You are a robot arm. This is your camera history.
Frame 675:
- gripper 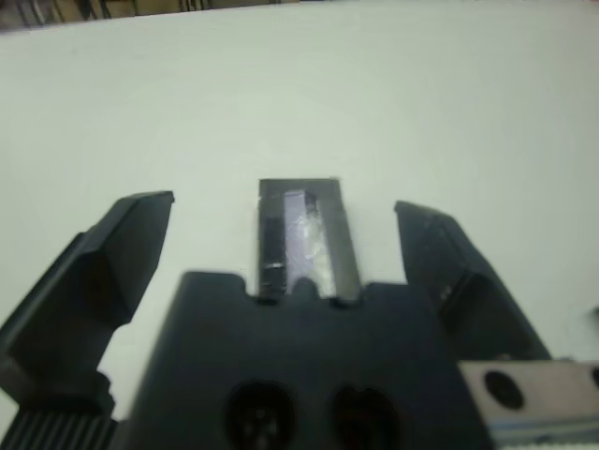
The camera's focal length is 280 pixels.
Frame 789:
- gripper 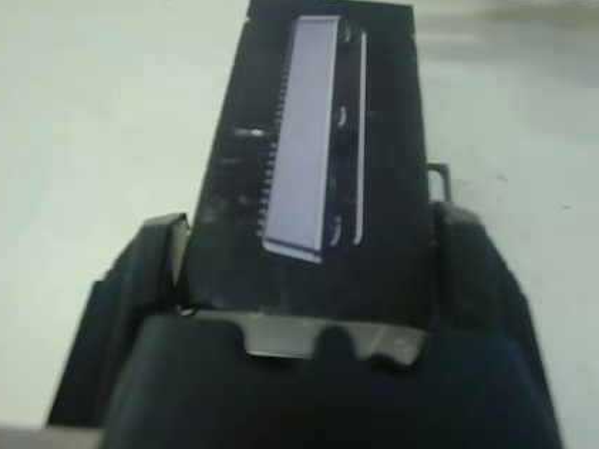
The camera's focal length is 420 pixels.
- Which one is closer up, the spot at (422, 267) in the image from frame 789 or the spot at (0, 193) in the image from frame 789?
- the spot at (422, 267) in the image from frame 789
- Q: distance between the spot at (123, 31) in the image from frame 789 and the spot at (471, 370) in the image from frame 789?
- approximately 11.0in
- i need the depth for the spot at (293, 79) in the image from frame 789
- approximately 5.0in
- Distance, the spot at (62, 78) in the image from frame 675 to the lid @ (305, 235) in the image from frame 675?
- approximately 12.6in
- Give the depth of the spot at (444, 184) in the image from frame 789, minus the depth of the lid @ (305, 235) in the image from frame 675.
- 2.2in
